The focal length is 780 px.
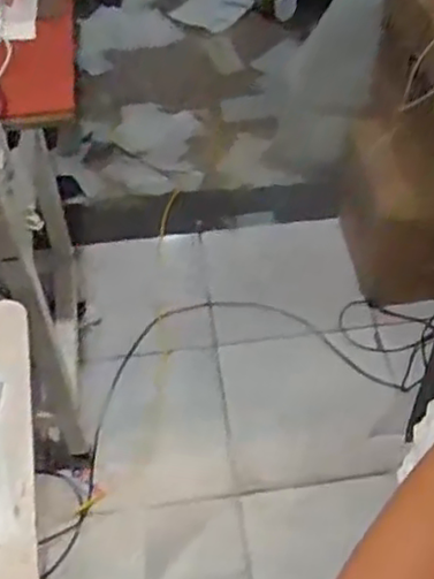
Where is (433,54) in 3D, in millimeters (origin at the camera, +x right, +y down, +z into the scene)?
(402, -436, 1451)

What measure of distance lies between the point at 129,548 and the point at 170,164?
1245mm

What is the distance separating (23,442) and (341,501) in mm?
907

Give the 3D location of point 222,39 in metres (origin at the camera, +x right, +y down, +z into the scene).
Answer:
(0.021, -0.836, 2.650)

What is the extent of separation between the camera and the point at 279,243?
1.97m

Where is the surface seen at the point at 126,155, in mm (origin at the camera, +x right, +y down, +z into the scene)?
(-267, -393, 2333)

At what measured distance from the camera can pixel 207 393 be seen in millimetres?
1758

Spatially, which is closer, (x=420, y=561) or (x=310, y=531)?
(x=420, y=561)

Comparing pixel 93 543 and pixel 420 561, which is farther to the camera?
pixel 93 543

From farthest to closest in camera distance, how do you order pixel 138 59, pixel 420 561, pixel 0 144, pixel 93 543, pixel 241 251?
1. pixel 138 59
2. pixel 241 251
3. pixel 93 543
4. pixel 0 144
5. pixel 420 561

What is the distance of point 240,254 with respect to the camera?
6.455ft

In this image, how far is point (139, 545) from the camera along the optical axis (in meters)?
1.53

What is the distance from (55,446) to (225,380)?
406 mm

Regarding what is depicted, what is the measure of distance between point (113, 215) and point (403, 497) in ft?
5.42

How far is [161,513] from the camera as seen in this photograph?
1.57m

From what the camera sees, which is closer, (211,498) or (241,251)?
(211,498)

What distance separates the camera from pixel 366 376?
173.5cm

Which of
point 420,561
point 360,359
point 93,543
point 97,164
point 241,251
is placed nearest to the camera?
point 420,561

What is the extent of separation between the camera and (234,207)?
6.526ft

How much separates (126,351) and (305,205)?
58.1cm

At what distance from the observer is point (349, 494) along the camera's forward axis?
1.58 meters

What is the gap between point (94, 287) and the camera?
1848mm

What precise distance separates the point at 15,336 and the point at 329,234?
1.14 meters
